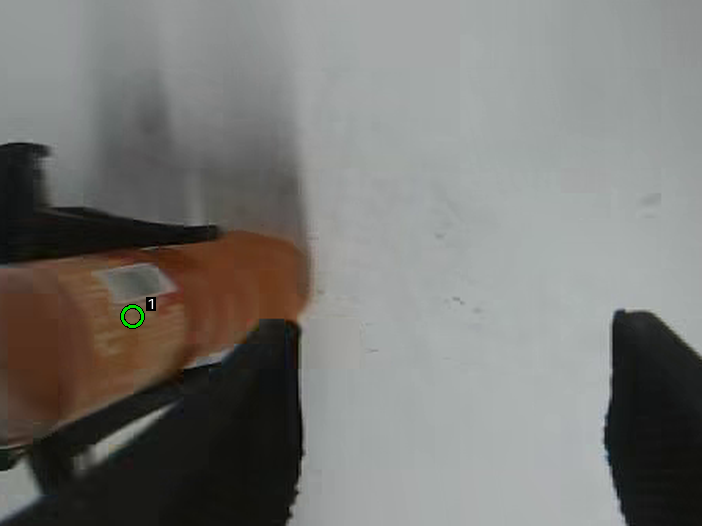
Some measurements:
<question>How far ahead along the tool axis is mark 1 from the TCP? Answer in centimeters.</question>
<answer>15.2</answer>
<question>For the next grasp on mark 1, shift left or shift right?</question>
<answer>left</answer>
